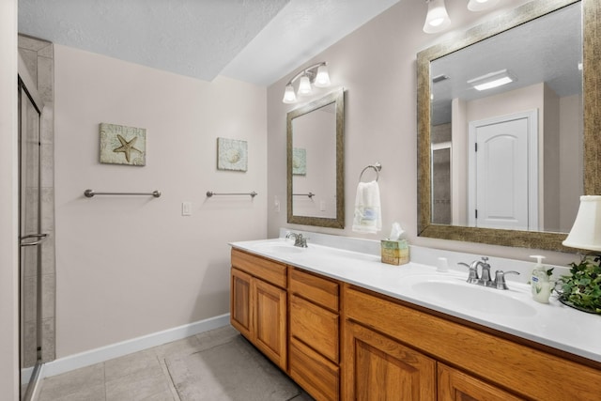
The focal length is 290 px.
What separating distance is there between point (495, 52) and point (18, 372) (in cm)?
256

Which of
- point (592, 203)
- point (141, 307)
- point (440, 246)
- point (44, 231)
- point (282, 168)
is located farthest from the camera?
point (282, 168)

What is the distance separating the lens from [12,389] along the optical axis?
1.05 m

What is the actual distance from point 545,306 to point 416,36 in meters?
1.45

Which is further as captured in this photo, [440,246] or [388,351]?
[440,246]

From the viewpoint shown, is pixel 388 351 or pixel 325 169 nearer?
pixel 388 351

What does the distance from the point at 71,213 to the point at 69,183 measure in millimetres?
208

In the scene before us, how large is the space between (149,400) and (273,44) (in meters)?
2.47

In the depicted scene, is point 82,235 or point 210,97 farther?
point 210,97

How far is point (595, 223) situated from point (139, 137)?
8.61 ft

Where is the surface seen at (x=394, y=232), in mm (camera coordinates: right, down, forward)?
(541, 183, 1640)

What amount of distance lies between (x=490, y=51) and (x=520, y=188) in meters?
0.65

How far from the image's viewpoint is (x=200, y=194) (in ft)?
8.24

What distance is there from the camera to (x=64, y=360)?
6.38 feet

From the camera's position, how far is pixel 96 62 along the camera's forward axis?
6.77ft

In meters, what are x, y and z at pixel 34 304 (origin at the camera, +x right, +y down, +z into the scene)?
(-1.62, 0.63, 1.74)

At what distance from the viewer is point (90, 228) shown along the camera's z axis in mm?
2051

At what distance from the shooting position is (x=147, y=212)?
2270 millimetres

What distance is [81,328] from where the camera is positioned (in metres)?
2.02

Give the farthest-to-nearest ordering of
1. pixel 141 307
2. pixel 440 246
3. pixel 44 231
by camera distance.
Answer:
pixel 141 307 > pixel 44 231 > pixel 440 246

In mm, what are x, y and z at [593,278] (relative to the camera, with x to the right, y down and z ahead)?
(962, 256, 940)

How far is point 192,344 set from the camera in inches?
90.4

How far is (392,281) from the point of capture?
125 cm
